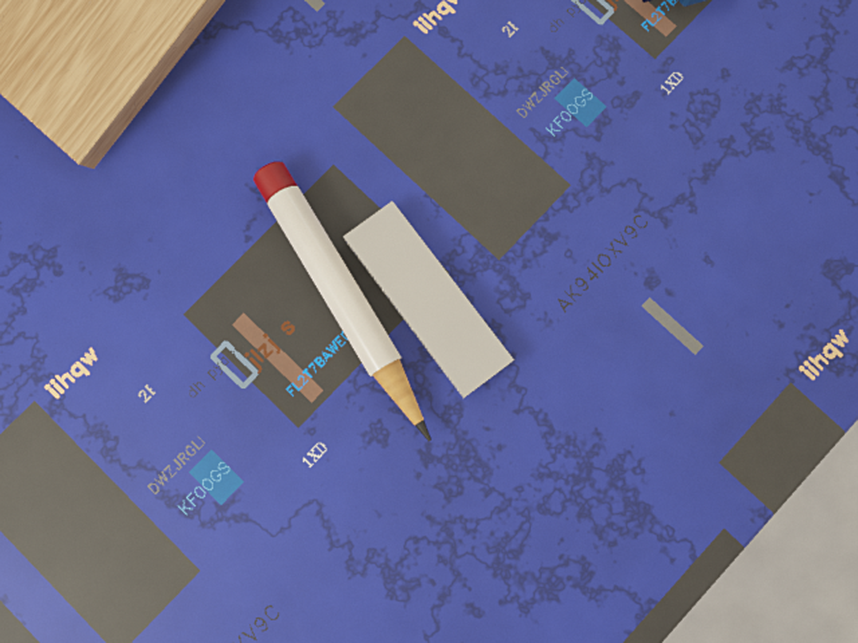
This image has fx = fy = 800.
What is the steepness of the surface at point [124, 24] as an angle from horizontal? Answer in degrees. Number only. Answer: 12
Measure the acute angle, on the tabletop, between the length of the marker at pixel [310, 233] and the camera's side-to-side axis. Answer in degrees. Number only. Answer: 59
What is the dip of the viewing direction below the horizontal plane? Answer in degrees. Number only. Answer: 82
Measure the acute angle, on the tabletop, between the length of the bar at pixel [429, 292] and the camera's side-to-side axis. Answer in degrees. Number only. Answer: 53
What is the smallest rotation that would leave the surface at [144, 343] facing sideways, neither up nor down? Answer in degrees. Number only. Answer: 90
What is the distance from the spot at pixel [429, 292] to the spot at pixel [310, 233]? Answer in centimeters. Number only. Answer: 5.5
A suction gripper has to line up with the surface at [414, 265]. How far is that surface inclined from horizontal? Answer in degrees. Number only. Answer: 0
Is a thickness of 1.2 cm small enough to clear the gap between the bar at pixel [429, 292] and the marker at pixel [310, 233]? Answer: No
